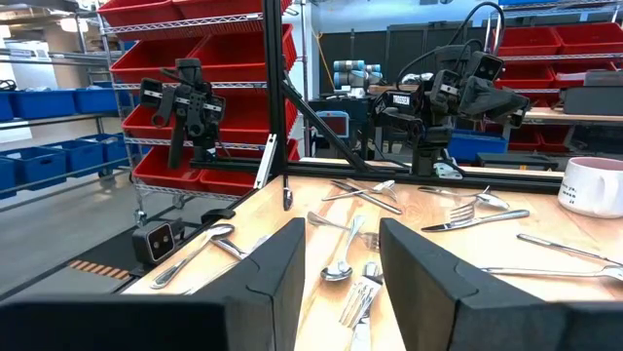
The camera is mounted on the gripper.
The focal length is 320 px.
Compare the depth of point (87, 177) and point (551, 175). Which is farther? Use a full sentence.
Between point (87, 177) and point (551, 175), the object deeper in the scene is point (87, 177).
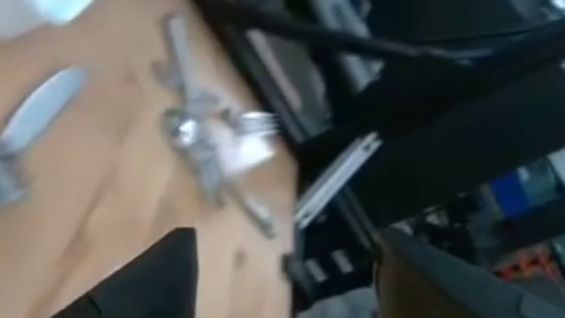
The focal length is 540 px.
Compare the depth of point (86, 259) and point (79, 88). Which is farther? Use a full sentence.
Between point (86, 259) and point (79, 88), the object deeper in the scene is point (79, 88).
